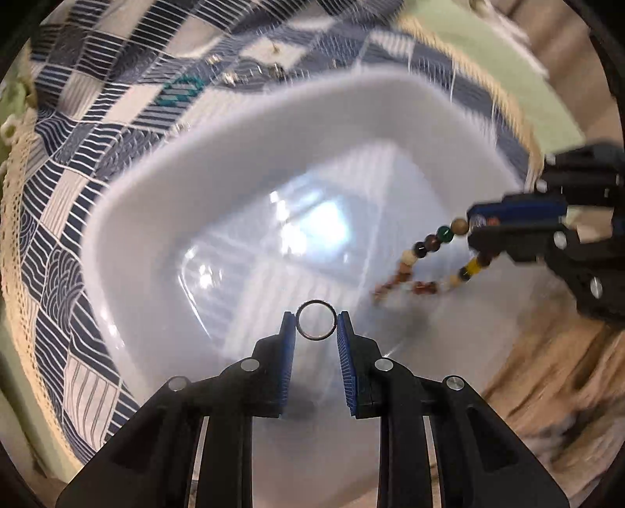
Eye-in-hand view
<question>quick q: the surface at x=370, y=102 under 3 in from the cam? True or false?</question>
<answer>false</answer>
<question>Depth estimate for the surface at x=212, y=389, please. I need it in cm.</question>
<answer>Close to 6.4 cm.</answer>
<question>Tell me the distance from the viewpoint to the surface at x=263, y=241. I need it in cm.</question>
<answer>17.0 cm, roughly.</answer>
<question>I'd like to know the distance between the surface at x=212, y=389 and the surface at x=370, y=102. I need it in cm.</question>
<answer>It's about 20.4 cm.</answer>
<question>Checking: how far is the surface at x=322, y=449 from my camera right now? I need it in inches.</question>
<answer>5.5 in.</answer>
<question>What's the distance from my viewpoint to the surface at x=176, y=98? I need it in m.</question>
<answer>Around 0.197 m.</answer>
